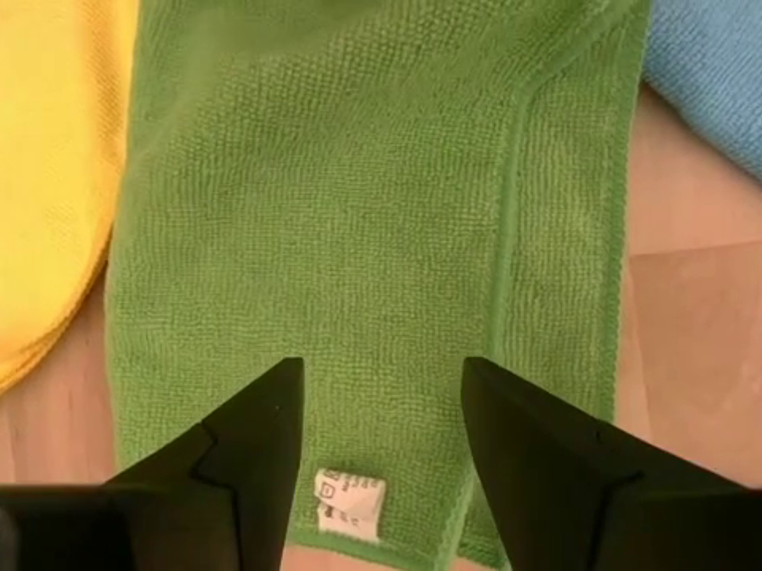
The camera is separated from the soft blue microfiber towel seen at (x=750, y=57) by six inches.
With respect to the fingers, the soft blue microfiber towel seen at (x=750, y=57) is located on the right.
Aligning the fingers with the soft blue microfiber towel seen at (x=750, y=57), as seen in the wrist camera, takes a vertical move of three inches up.
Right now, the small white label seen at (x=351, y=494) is three inches from the gripper tips.
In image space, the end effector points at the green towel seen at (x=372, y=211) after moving up.
